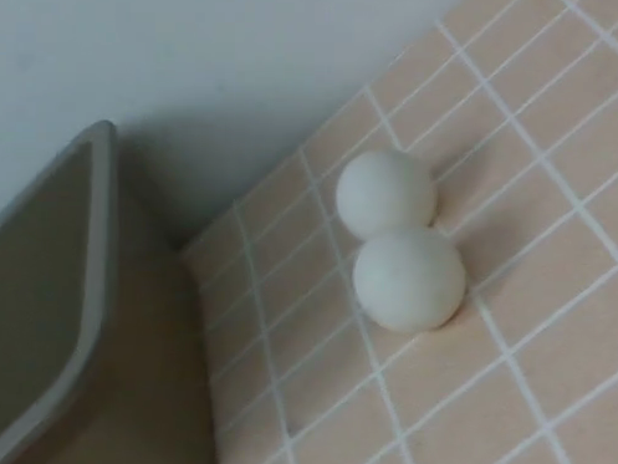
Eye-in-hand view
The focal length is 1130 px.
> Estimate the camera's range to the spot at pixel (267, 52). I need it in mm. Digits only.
586
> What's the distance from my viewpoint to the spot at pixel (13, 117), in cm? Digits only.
58.7
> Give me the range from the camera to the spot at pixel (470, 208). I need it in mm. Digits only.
454
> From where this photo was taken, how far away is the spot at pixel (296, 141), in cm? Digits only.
61.4
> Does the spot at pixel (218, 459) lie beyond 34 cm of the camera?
Yes.
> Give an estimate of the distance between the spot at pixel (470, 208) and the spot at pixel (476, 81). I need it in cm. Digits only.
8.4
